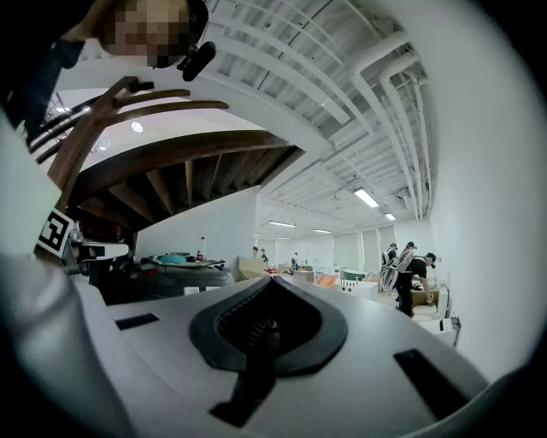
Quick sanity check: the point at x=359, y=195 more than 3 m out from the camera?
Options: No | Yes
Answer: No
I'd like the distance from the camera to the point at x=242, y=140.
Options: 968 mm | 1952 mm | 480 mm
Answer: 968 mm
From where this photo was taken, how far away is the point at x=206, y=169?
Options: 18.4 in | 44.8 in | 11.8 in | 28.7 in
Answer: 44.8 in
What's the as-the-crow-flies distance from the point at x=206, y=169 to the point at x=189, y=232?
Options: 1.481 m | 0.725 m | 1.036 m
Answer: 1.036 m
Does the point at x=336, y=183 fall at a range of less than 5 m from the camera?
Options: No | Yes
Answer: Yes
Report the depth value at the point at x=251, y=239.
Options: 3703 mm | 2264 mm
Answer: 2264 mm
